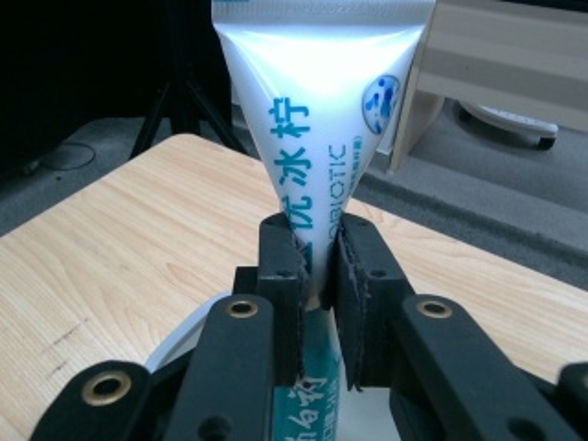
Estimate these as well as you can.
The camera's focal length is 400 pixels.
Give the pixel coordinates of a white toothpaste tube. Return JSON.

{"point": [322, 118]}

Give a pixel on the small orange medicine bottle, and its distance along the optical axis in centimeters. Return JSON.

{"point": null, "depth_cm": null}

